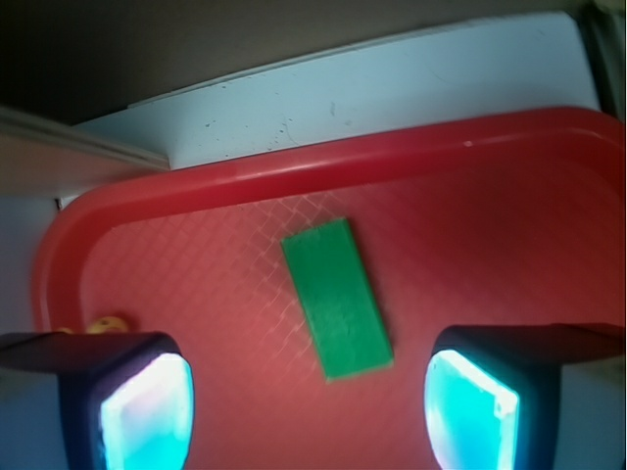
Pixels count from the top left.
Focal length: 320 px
Measure how far the small flat matte green block seen at (338, 299) and point (493, 192) are from each other. I need it in cm. Use a full sentence. -> A string stretched from the small flat matte green block seen at (338, 299) to point (493, 192) would measure 7.9 cm.
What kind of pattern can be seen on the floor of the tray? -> A crisscross, diamond-like texture
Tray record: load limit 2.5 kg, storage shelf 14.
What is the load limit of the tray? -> The tray's load limit is 2.5 kg.
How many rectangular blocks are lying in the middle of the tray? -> One
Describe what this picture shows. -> A green rectangular block lies on a red tray, with two glowing bluish gripper fingers at the bottom corners and a small yellow object partly visible at the left.
Guess how far the small flat matte green block seen at (338, 299) is from the lens. I need it in cm. Use a full sentence. -> The distance between the camera and the small flat matte green block seen at (338, 299) comes out to 13.8 cm.
Looking at this photo, would you say point (120, 320) is nearer to the camera than point (476, 208)? -> Nope.
